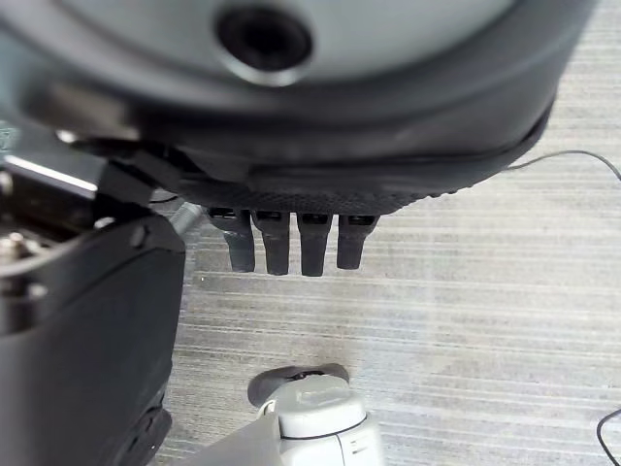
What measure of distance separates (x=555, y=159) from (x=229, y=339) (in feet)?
2.43

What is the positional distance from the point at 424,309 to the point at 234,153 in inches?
22.62

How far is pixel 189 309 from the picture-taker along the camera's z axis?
614 millimetres

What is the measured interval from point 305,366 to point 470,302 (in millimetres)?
339

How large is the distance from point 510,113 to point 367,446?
0.939ft

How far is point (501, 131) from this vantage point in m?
0.06

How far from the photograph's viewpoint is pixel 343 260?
0.559 feet

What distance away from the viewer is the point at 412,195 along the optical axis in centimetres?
7.9

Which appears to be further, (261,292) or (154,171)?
(261,292)

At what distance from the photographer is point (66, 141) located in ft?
0.18

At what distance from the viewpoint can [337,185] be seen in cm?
7.4

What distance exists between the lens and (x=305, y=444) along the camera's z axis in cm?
24.5

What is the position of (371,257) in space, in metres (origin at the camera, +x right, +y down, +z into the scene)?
(0.124, 0.030, 0.593)

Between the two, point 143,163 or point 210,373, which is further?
point 210,373

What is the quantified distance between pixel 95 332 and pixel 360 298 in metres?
0.55

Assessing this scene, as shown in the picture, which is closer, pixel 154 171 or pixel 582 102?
pixel 154 171

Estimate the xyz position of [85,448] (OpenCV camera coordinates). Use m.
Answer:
(-0.060, 0.055, 0.078)

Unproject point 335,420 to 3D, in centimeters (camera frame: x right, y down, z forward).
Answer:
(2.3, 15.9, 26.2)

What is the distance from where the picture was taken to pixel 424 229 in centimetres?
58.8

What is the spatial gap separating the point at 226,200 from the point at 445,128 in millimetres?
58

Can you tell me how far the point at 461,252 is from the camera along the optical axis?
0.57 m
